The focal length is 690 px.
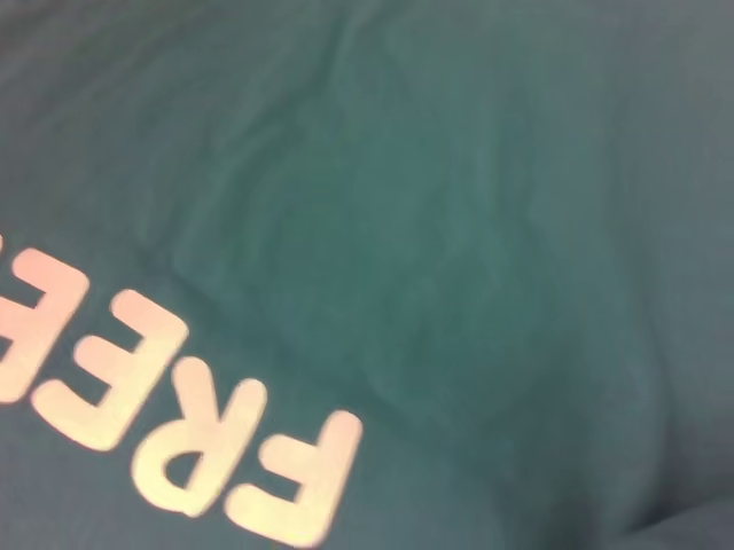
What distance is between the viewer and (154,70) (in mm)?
295

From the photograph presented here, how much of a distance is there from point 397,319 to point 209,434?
0.078 m

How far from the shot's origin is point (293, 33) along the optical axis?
0.307 m

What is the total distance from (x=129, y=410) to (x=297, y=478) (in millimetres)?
63

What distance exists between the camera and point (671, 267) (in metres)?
0.272

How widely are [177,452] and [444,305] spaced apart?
108 millimetres

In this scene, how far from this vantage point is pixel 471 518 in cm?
23.4

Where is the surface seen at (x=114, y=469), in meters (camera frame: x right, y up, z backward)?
(-0.087, -0.064, -0.235)

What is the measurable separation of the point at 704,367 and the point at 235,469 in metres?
0.172

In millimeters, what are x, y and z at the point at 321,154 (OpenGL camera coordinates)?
(-21, 51, -284)

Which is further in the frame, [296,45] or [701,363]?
[296,45]

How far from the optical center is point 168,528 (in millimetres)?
229

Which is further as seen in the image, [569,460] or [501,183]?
[501,183]

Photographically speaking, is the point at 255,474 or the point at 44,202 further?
the point at 44,202

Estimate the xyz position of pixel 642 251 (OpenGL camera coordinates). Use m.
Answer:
(0.105, 0.011, -0.274)

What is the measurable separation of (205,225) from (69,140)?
67mm

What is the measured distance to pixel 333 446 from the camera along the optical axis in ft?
0.790

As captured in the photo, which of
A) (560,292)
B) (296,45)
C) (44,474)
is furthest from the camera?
(296,45)

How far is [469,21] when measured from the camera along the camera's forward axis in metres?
0.315

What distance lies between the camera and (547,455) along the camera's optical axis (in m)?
0.243

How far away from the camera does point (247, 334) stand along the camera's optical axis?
0.254 m

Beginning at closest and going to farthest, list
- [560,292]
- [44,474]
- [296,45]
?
[44,474] → [560,292] → [296,45]

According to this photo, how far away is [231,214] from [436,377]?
101 mm
